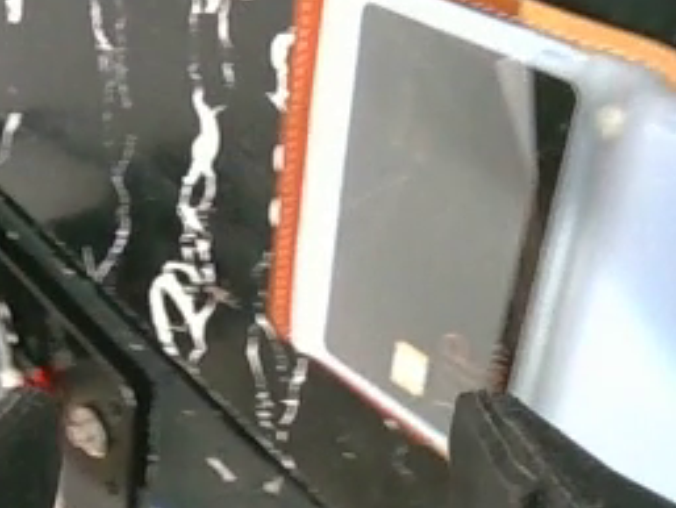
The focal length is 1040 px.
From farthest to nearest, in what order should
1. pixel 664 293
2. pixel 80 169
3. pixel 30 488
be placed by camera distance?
pixel 80 169 > pixel 664 293 > pixel 30 488

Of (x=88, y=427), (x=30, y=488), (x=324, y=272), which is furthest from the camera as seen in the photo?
(x=88, y=427)

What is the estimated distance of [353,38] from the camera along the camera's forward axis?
0.696 ft

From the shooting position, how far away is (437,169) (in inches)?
8.06

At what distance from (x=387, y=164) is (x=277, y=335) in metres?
0.08

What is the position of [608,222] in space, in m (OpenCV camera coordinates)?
(0.045, -0.005, 0.175)

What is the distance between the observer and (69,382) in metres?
0.38

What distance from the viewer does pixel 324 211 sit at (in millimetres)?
234

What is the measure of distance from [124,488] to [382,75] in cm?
22.1

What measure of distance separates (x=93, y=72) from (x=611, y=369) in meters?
0.20

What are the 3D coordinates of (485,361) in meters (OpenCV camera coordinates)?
(0.030, 0.022, 0.210)

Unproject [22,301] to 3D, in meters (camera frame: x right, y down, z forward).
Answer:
(-0.119, 0.018, 0.385)

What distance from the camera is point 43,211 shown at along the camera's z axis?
0.37m

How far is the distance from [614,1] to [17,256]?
10.72 inches

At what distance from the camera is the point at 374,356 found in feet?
0.77

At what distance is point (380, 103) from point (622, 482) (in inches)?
4.77

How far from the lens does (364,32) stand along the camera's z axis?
8.27 inches

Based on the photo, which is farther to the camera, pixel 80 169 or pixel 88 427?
pixel 88 427

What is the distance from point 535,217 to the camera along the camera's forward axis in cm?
19.0

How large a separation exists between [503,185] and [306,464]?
124mm

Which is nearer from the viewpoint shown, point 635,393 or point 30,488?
point 30,488

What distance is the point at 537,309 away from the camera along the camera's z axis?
0.20m
